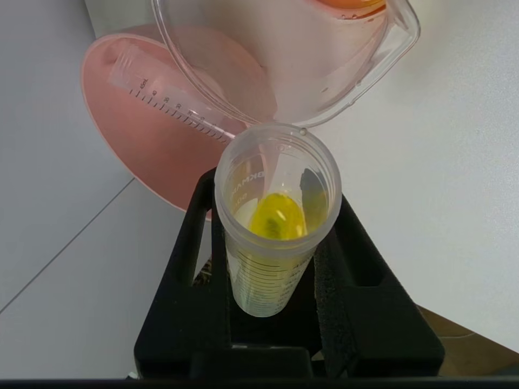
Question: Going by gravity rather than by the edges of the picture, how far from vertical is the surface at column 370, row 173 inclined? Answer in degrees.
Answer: 90°

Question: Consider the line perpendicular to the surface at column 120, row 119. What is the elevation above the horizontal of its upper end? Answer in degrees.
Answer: 19°

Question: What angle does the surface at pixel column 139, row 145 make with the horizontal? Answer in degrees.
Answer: 72°

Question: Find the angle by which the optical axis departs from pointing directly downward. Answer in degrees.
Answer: 55°

